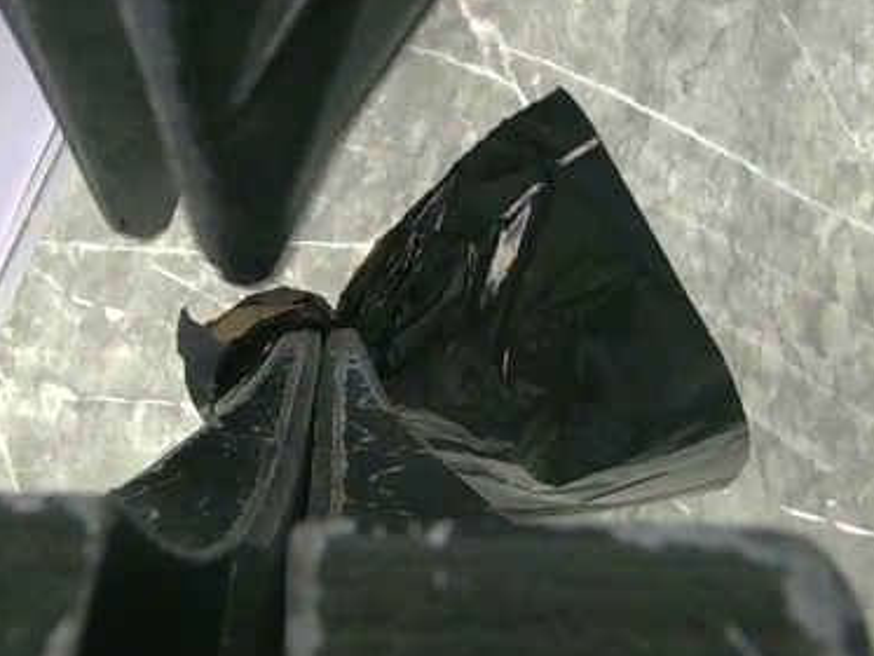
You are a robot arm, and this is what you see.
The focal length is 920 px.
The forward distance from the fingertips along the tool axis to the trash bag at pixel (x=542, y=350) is 1.8 centimetres.
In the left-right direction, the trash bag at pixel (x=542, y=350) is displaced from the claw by 4.1 centimetres right.
